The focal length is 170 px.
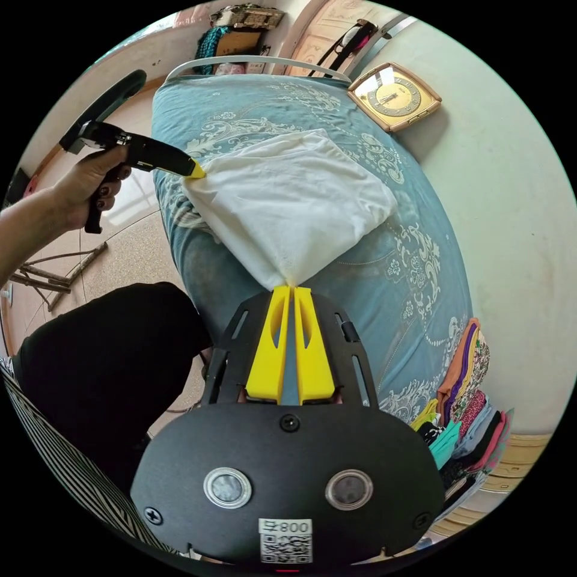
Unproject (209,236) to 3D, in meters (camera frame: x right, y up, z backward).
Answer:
(-0.131, 0.092, -0.246)

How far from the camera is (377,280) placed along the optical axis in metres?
0.368

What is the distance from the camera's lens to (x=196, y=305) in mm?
249

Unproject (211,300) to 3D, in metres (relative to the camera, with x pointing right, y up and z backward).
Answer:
(-0.122, -0.010, -0.245)

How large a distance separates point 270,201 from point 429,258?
55.4cm

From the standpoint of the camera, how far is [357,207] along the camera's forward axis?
1.162ft

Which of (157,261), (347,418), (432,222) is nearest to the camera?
(347,418)

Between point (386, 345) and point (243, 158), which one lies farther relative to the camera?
point (386, 345)

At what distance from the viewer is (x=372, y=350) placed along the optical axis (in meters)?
0.336

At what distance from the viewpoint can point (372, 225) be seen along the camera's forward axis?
366mm

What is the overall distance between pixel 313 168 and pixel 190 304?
0.377 metres

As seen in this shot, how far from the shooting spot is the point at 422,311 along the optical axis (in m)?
0.417

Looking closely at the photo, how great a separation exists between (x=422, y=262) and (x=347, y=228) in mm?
333

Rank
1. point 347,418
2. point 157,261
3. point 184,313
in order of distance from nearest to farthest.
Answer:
point 347,418, point 184,313, point 157,261

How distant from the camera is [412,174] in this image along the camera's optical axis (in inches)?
20.07

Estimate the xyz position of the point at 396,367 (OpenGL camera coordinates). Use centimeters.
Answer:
(27.3, -19.0, -35.7)

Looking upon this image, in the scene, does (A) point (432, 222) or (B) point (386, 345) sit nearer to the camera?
(B) point (386, 345)

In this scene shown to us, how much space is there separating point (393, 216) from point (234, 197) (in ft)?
1.469

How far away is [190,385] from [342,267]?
0.901 m

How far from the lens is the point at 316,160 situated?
0.323 m

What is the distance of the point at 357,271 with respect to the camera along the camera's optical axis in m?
0.352

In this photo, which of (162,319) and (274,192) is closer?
(162,319)

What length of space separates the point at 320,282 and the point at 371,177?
1.141ft
